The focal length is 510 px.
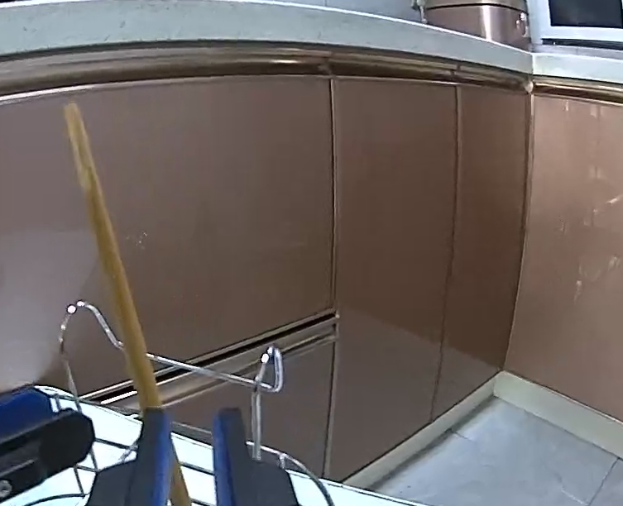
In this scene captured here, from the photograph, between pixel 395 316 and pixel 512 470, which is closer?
pixel 395 316

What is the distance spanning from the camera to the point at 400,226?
72.3 centimetres

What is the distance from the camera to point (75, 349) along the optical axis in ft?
1.42

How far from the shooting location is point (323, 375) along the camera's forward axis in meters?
0.68

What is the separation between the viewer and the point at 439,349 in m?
0.89

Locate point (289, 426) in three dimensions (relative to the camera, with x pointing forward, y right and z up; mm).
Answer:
(663, -25, -234)

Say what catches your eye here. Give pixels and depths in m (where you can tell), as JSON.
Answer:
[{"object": "counter", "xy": [116, 30], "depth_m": 0.382}, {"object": "microwave", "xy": [587, 5]}]

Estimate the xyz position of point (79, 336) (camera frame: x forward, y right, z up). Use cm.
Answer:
(43.2, -21.4, -7.8)

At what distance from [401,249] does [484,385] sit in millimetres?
541

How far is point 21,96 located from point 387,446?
79.9 cm

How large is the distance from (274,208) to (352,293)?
18.7 cm

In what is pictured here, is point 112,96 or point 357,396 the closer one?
point 112,96

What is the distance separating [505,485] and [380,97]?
2.505ft

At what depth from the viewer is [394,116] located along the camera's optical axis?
663 mm

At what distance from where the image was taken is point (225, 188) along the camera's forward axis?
0.51 m

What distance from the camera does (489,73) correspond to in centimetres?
82.1

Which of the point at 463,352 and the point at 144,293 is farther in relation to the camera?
the point at 463,352

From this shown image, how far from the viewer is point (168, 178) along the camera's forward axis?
46.1cm
